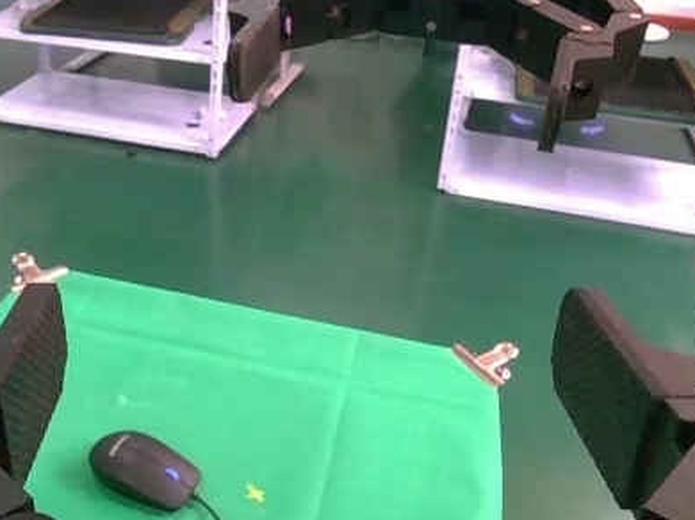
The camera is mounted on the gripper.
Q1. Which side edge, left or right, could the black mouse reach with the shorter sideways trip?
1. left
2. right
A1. 1.

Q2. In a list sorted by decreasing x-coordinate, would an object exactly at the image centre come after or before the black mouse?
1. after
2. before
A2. 2.

